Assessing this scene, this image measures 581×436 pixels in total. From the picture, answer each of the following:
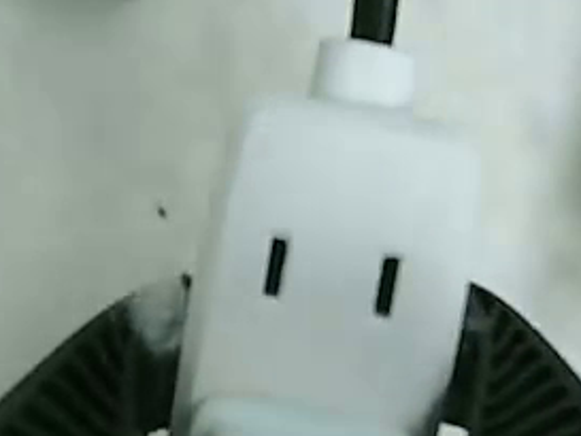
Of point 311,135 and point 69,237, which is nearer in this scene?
point 311,135

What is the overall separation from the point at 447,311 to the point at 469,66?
0.097 meters

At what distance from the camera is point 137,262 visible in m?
0.204

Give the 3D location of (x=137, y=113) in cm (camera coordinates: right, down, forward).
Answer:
(-3.3, -2.2, 20.7)

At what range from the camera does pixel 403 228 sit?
0.111 meters

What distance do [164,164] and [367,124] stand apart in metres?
0.100

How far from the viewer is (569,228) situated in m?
0.188

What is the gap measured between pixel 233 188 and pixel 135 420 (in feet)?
0.093

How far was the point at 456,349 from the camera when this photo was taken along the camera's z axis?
116mm

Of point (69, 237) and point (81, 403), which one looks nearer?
point (81, 403)

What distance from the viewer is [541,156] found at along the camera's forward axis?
0.625ft

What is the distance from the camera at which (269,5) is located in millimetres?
204

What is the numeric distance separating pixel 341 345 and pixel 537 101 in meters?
0.100

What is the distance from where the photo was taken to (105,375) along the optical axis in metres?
0.110

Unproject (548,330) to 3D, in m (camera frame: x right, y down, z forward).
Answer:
(0.050, 0.022, 0.187)

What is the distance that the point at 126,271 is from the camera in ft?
0.670

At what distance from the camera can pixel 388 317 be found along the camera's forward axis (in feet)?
0.362

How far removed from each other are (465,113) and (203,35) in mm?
58

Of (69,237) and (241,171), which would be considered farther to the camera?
(69,237)

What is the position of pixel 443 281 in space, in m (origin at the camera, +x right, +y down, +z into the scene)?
(0.018, 0.007, 0.111)
